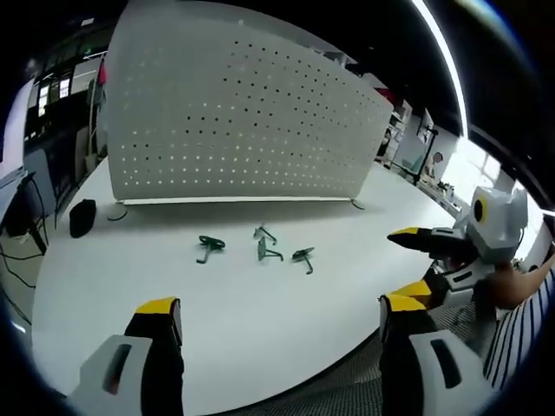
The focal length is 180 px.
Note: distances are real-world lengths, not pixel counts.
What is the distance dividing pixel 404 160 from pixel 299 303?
5.298 meters

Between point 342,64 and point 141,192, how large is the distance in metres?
2.945

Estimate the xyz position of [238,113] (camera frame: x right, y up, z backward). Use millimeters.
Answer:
(-76, 184, -299)

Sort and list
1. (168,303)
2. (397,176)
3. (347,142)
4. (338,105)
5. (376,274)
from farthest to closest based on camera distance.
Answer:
1. (397,176)
2. (347,142)
3. (338,105)
4. (376,274)
5. (168,303)

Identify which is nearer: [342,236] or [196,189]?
[196,189]

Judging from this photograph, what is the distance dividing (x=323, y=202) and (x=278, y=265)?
0.990ft

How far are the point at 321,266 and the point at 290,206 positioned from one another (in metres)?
0.189

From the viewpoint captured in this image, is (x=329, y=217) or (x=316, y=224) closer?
(x=316, y=224)

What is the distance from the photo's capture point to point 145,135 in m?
0.241

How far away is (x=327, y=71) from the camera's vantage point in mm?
301

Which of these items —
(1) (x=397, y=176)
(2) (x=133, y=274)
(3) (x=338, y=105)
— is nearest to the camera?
(2) (x=133, y=274)

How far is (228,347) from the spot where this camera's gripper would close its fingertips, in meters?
0.125

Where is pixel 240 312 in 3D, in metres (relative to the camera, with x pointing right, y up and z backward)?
(-0.050, -0.128, -0.209)

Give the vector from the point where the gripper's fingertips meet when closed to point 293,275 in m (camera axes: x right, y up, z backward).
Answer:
(0.026, -0.049, -0.160)

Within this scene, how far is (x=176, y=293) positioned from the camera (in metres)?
0.200

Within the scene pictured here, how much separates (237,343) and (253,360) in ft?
0.092

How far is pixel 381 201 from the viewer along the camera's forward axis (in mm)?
711

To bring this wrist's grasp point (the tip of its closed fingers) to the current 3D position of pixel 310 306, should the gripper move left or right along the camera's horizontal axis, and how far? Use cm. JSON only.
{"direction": "right", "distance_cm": 4.7}

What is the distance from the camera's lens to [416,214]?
75.5cm

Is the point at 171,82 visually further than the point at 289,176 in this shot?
No

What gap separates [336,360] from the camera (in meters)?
0.174

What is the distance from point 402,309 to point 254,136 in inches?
14.07

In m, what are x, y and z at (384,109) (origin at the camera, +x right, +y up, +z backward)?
(0.319, 0.314, -0.424)

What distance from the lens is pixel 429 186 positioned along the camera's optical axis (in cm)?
236.0

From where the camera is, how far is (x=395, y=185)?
1.140 meters

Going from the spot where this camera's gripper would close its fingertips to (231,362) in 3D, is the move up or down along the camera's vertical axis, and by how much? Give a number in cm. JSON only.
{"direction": "down", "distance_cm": 11.6}

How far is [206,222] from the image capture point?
33.1 centimetres
